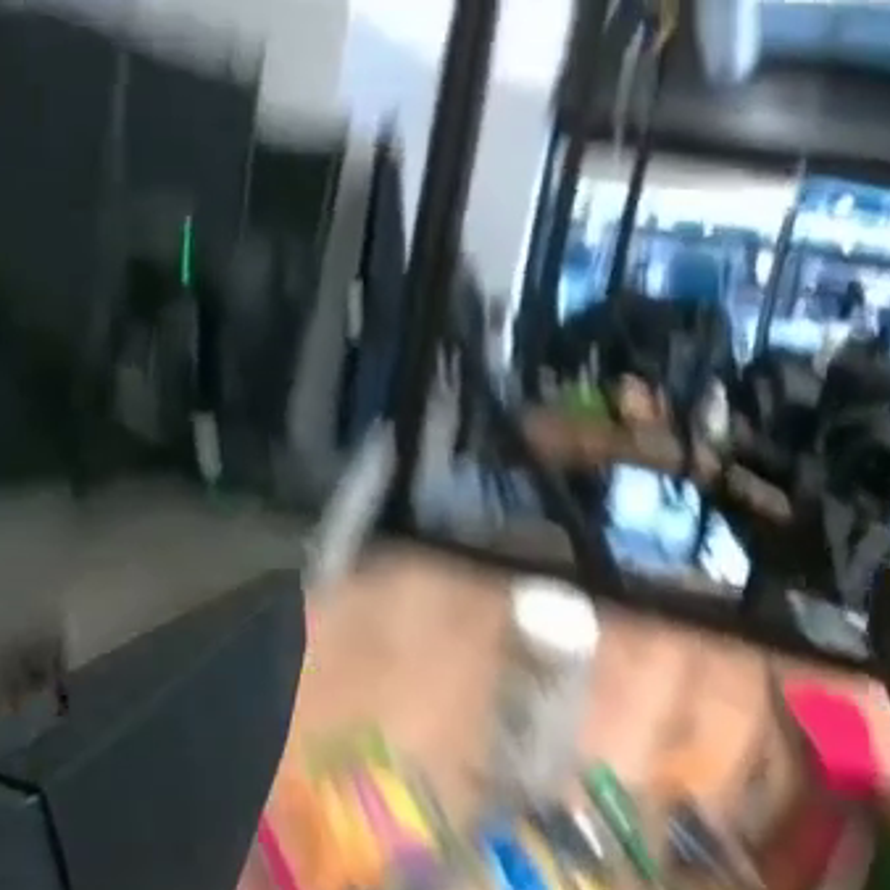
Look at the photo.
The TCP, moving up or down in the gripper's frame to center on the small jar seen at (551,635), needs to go 17.4cm down.
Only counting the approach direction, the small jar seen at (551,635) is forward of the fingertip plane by 27.8cm.
